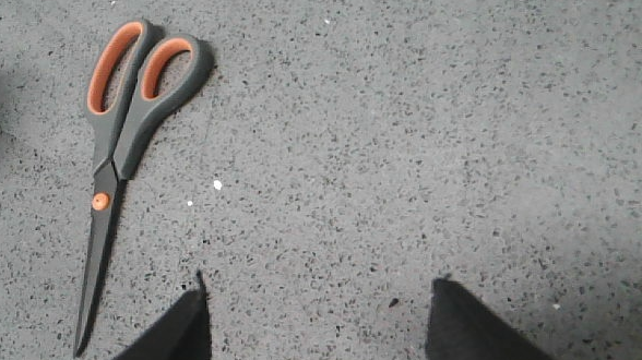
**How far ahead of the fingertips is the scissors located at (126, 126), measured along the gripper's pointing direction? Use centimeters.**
20.5

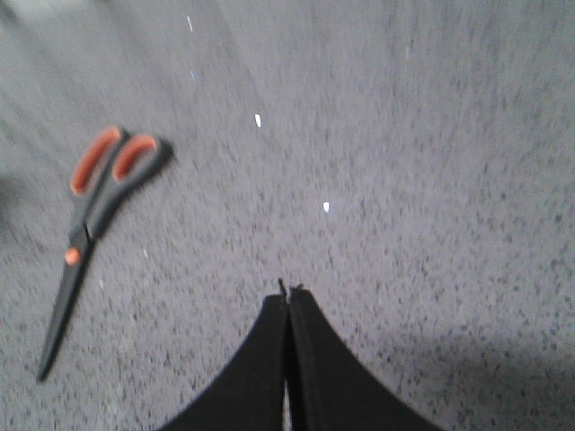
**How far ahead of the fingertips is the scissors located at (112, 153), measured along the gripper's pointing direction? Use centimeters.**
24.3

